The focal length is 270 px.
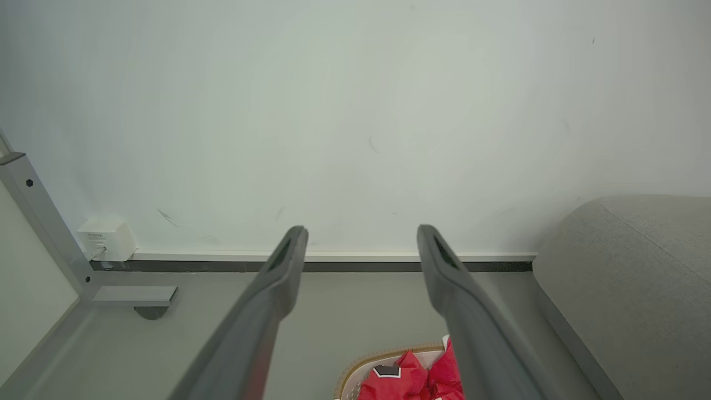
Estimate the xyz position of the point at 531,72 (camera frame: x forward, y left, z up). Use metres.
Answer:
(0.522, -0.346, 0.275)

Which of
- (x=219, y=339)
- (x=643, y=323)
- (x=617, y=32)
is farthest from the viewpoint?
(x=617, y=32)

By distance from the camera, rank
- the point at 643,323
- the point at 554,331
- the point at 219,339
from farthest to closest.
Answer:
the point at 554,331
the point at 643,323
the point at 219,339

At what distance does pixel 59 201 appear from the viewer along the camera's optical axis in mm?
605

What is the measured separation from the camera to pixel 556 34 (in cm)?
48.8

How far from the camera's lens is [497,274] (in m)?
0.81

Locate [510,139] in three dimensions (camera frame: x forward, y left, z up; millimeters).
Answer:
(595, -342, 160)

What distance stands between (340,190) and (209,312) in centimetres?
43.0

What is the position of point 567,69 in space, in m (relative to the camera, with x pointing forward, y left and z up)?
(0.521, -0.420, 0.284)

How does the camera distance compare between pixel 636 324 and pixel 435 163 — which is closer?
pixel 636 324

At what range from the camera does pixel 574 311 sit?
533 millimetres

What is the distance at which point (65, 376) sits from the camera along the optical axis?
49.3 cm

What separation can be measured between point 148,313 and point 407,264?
0.65 m

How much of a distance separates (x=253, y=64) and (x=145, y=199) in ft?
1.34

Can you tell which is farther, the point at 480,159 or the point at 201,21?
the point at 480,159

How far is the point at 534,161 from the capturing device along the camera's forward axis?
0.63m

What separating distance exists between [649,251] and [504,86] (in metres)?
0.38

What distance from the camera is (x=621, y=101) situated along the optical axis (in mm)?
560

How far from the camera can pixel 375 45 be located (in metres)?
0.48

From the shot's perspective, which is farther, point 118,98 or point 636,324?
point 118,98

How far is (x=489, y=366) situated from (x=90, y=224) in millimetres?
864

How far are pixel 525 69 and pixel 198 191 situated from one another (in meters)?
0.74

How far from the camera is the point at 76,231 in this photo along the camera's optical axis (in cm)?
60.4
